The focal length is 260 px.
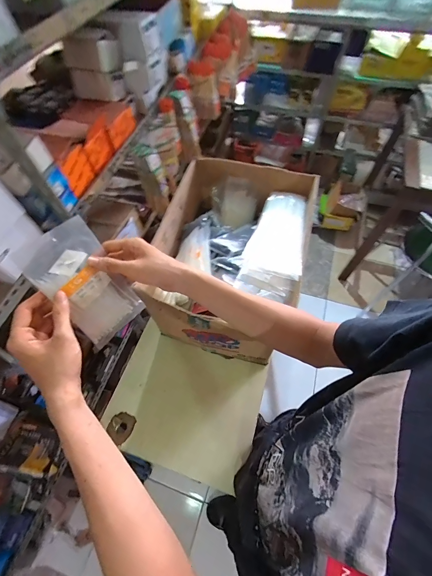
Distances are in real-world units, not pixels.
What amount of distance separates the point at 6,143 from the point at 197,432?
714mm

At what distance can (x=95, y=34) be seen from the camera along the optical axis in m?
0.70

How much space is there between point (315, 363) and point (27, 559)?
139.6 cm

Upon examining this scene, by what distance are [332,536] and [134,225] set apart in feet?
2.82

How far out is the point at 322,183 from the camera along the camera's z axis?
1.95 m

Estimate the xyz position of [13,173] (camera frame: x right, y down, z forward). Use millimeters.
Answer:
(-376, -214, 486)

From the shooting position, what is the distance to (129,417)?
0.70 meters

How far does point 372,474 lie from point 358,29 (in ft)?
6.29

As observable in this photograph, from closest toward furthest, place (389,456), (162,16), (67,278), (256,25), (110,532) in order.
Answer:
(389,456) < (110,532) < (67,278) < (162,16) < (256,25)

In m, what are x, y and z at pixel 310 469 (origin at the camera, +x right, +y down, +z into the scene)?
(0.111, 0.212, 0.305)

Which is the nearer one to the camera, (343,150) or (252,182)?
(252,182)

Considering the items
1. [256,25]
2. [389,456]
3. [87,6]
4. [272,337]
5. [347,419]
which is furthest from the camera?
[256,25]

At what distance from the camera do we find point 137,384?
28.44 inches

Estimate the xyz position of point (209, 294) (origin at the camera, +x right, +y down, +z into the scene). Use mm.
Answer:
(-10, 10, 391)

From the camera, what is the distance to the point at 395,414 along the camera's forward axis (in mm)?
231

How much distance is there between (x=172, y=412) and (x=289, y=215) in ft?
1.99

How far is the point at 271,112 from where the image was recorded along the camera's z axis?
1.88 m

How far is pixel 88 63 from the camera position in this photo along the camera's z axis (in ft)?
2.24

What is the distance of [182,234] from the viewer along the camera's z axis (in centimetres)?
73.1

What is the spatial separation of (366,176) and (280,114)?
0.81 metres

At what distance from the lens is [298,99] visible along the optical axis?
174.1cm

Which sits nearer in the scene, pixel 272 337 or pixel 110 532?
pixel 110 532

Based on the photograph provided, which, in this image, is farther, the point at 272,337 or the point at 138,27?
the point at 138,27
